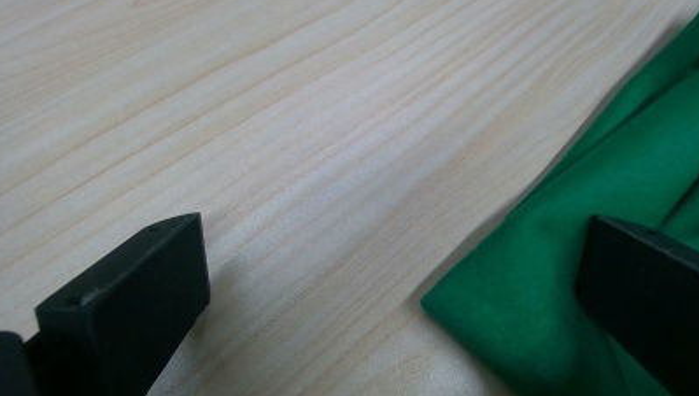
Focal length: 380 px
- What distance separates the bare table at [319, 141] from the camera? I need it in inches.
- approx. 4.7 inches
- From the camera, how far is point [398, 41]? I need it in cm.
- approx. 14.2 centimeters
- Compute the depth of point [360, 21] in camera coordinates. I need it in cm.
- approx. 14.7 centimeters
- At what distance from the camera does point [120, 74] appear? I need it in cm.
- approx. 13.3 centimeters
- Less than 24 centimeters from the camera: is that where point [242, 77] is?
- yes
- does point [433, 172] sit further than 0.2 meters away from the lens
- no
